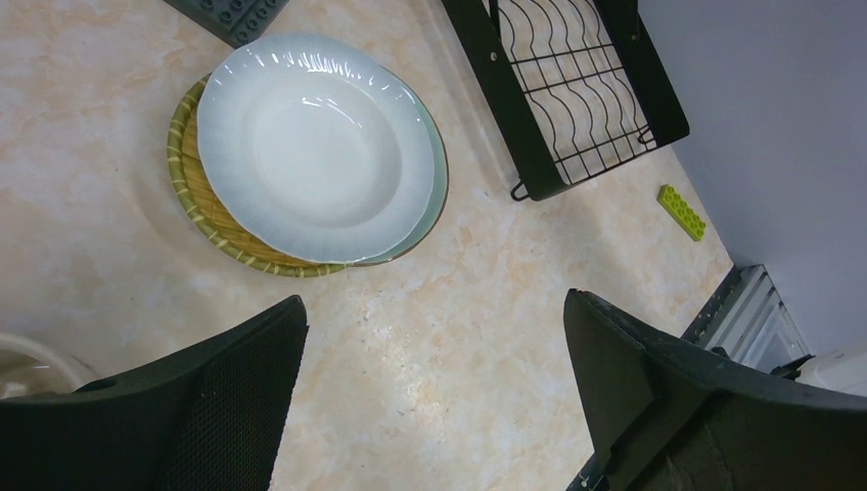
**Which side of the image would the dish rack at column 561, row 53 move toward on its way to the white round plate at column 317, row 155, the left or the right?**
left

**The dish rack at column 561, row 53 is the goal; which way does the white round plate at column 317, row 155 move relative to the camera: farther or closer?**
farther

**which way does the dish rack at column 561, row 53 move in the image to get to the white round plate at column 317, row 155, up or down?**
down

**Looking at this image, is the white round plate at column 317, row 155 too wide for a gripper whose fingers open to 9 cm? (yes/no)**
yes

